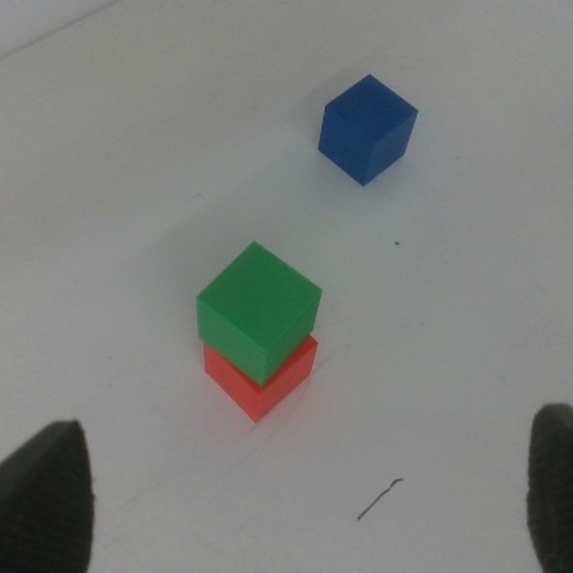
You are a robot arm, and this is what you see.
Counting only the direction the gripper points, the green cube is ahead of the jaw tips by 25.1 cm.
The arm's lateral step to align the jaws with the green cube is 2.2 cm to the left.
